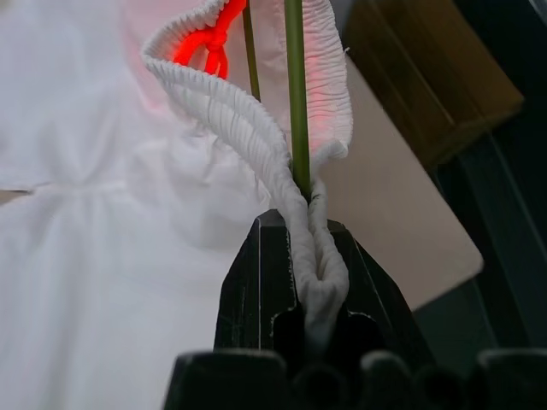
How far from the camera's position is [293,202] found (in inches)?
2.90

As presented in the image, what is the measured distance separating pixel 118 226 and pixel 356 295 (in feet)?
0.729

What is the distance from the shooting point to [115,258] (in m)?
0.236

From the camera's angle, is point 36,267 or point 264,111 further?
point 36,267

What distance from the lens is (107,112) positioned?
0.880 feet

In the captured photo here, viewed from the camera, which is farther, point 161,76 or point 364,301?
point 161,76

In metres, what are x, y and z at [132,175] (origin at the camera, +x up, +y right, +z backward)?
(0.019, -0.104, -0.254)

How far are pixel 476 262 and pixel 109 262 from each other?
32.1cm

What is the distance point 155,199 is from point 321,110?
0.167 metres

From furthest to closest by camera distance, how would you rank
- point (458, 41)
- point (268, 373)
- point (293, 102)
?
point (458, 41)
point (293, 102)
point (268, 373)

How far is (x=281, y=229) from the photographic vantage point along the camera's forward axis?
72 mm

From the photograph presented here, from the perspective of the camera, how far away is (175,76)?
9.9 centimetres

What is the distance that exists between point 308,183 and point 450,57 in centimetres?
93.3

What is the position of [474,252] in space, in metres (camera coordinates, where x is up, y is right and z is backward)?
(-0.050, 0.198, -0.324)

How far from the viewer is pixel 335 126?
0.115m

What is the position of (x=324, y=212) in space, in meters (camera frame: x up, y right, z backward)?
(-0.003, 0.012, -0.075)

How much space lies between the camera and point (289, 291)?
2.36 inches

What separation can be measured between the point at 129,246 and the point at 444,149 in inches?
31.41

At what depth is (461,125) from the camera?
2.649ft

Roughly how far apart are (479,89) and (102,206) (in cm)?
88.1

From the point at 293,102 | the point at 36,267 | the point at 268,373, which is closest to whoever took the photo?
the point at 268,373

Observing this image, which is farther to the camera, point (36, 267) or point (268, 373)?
point (36, 267)

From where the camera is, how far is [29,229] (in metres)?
0.232
